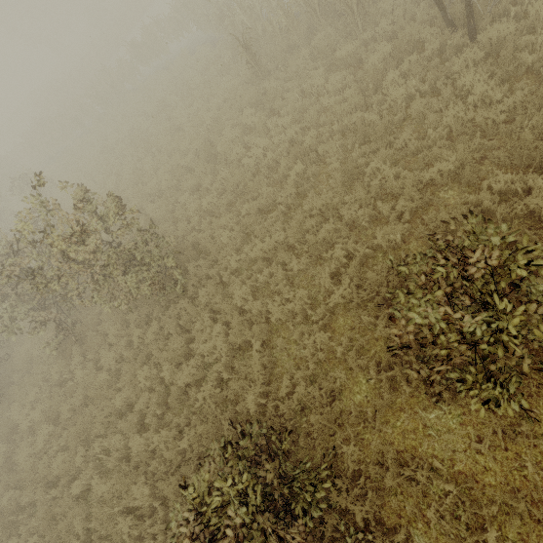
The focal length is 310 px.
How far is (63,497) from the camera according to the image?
8.22m

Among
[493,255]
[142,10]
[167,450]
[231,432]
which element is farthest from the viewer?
[142,10]

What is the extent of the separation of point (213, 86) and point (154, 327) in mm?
10731

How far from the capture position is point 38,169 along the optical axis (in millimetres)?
26999

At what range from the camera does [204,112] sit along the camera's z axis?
41.7ft

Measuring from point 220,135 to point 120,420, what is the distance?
9.91m

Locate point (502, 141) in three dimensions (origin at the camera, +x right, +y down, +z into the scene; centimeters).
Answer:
(445, -250, 591)

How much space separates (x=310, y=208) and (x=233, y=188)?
3.23m

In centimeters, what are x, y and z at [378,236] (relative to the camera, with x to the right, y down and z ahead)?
(210, -69, 605)

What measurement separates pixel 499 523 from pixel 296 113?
9929 mm

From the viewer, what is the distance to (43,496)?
8.54 meters

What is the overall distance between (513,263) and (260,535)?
12.8 feet

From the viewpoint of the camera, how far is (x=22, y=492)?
30.9ft

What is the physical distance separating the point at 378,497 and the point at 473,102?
7.66 meters

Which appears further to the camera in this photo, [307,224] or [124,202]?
[124,202]

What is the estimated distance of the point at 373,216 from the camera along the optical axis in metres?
6.75

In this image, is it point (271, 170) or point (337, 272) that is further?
point (271, 170)

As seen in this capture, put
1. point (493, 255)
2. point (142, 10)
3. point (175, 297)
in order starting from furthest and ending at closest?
point (142, 10)
point (175, 297)
point (493, 255)

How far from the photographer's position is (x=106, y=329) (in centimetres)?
1027

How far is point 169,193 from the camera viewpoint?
454 inches

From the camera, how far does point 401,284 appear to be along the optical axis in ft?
19.3

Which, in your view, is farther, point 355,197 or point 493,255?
point 355,197

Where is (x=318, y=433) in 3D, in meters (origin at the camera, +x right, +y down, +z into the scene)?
(0.83, 2.85, 5.53)
